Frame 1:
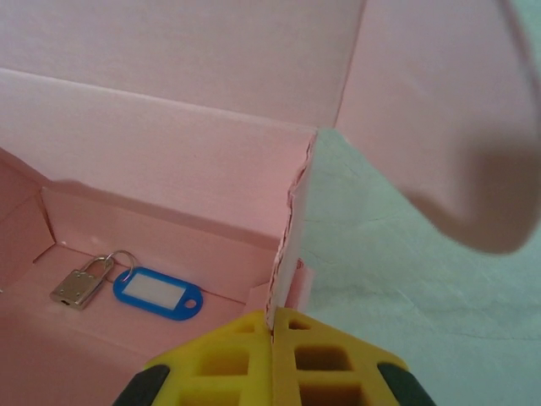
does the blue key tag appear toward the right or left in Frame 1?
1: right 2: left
2
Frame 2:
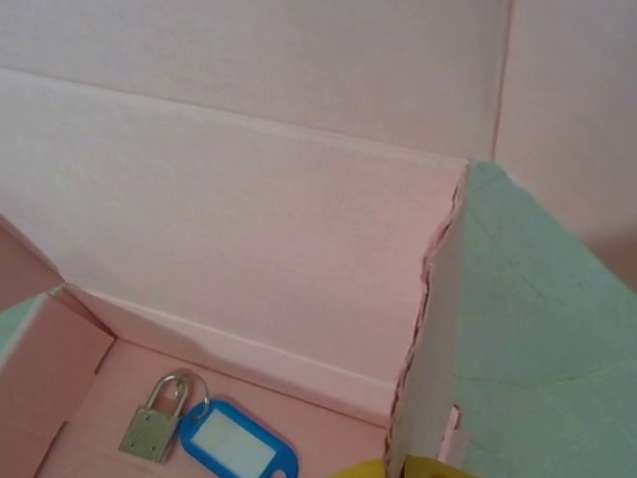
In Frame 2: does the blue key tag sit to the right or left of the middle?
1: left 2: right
1
